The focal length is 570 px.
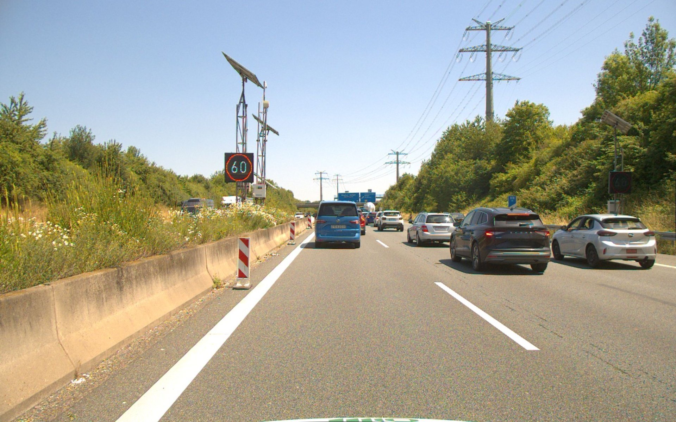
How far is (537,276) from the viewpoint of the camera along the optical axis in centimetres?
1328

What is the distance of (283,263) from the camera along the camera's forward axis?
16.3 m

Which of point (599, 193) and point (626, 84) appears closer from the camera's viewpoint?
point (599, 193)

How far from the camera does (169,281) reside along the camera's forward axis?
8521 millimetres

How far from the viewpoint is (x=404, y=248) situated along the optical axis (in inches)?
904

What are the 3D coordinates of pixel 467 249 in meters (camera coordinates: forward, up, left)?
(15.95, -1.11, -3.47)

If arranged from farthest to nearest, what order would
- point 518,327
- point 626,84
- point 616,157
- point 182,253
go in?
point 626,84, point 616,157, point 182,253, point 518,327

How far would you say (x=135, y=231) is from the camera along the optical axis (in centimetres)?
844

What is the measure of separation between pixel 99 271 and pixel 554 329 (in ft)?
18.3

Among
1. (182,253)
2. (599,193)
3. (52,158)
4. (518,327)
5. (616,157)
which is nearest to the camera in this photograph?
(518,327)

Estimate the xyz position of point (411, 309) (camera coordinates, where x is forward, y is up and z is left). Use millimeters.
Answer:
(8858, -1519, -1057)

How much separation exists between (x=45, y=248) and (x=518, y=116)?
69.7 m

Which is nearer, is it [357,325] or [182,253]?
[357,325]

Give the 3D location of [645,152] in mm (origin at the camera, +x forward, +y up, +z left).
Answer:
(32599, 3007, -17332)

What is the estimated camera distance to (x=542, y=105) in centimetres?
7022

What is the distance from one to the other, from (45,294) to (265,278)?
7.72 m

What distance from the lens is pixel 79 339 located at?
5.38 m

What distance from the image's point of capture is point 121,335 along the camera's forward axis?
6326mm

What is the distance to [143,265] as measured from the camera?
7.47 m

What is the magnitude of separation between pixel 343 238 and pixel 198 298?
13.5 metres

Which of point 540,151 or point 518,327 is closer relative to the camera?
point 518,327

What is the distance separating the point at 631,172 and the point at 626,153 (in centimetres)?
129

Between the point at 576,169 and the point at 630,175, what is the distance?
12.1 metres
